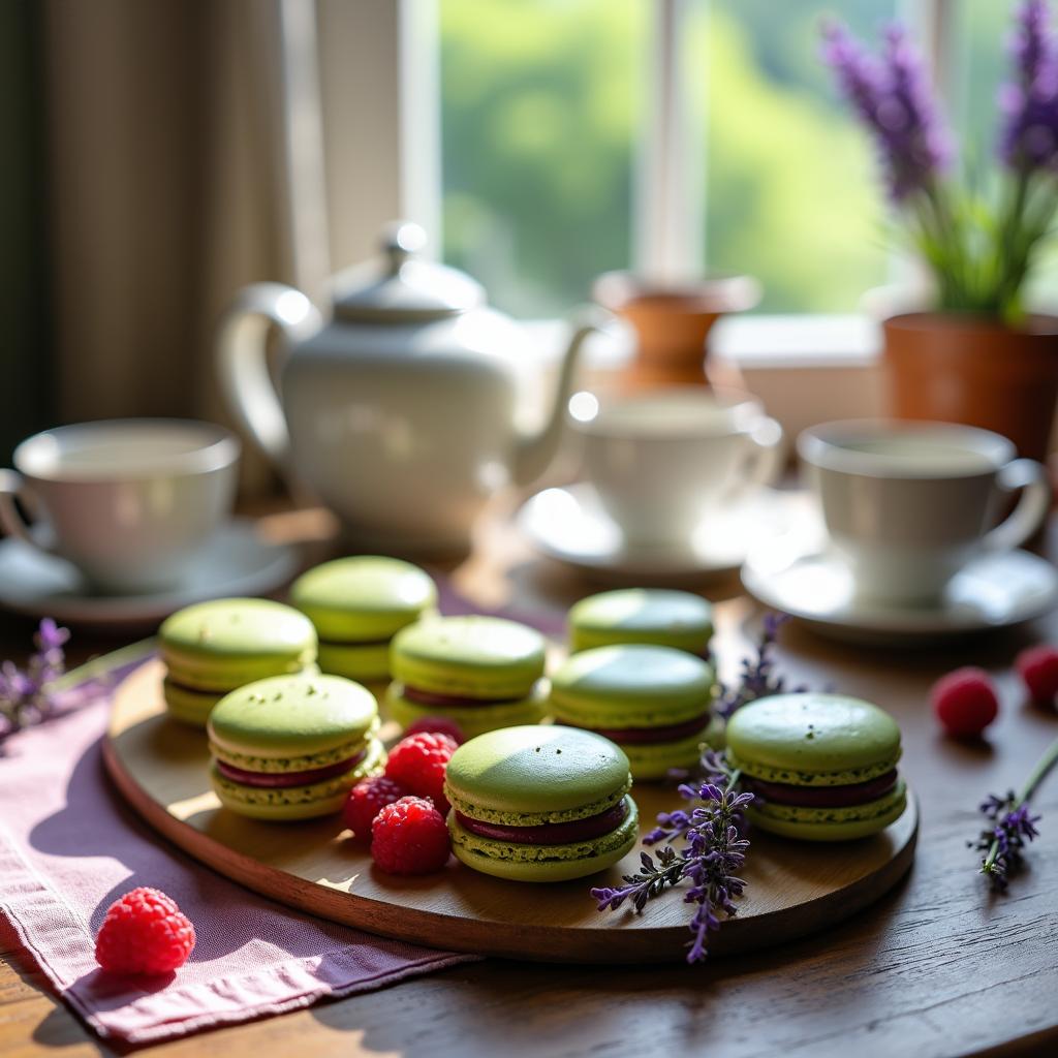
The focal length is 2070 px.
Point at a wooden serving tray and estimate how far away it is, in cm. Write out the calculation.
Position in the image: (459, 890)
Endpoints: (123, 795), (878, 896)
Size in pixels = √((878 - 123)² + (896 - 795)²) = 762 px
Real size ≈ 24.1 cm
Distance from the camera = focal length · real size / size in pixels = 2070 · 24.1 / 762 = 65.5 cm
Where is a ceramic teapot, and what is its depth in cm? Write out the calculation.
Position in the image: (395, 396)
Endpoints: (223, 325), (550, 459)
Size in pixels = √((550 - 223)² + (459 - 325)²) = 353 px
Real size ≈ 16.1 cm
Distance from the camera = focal length · real size / size in pixels = 2070 · 16.1 / 353 = 94.4 cm
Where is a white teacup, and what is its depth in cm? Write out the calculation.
Position in the image: (674, 456)
Endpoints: (585, 467), (782, 445)
Size in pixels = √((782 - 585)² + (467 - 445)²) = 198 px
Real size ≈ 9.0 cm
Distance from the camera = focal length · real size / size in pixels = 2070 · 9.0 / 198 = 94.1 cm
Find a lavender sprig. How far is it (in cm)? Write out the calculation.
Position in the image: (693, 858)
Endpoints: (687, 960), (736, 774)
Size in pixels = √((736 - 687)² + (960 - 774)²) = 192 px
Real size ≈ 5.9 cm
Distance from the camera = focal length · real size / size in pixels = 2070 · 5.9 / 192 = 63.6 cm
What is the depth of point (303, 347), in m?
0.940
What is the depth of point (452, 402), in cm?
92.5
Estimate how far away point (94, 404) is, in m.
1.040
